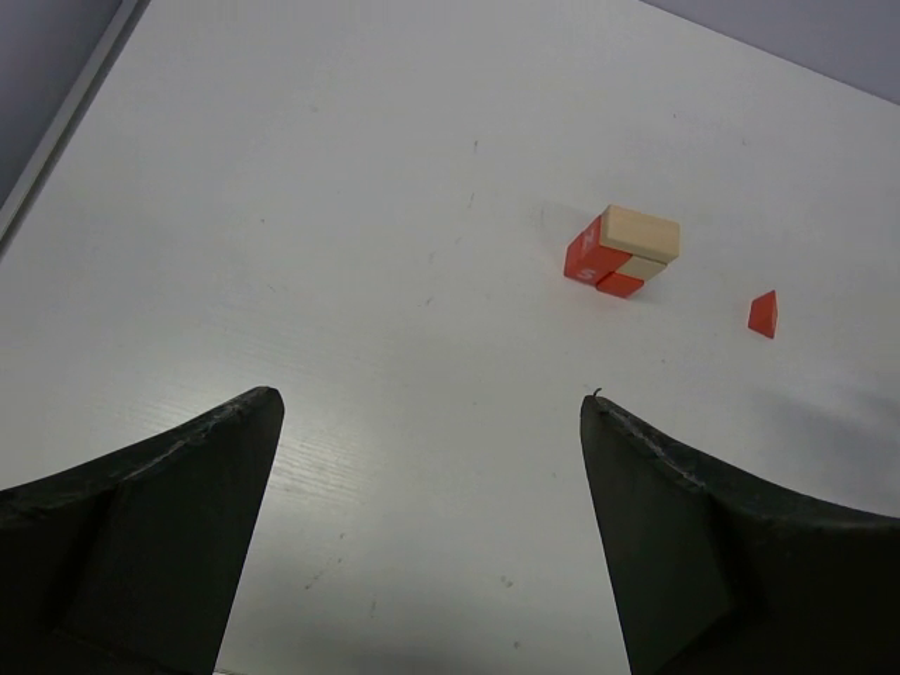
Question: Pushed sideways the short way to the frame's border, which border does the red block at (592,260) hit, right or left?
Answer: right

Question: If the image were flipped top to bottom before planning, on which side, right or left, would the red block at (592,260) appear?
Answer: right

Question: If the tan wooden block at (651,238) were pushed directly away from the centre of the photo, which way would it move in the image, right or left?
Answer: right

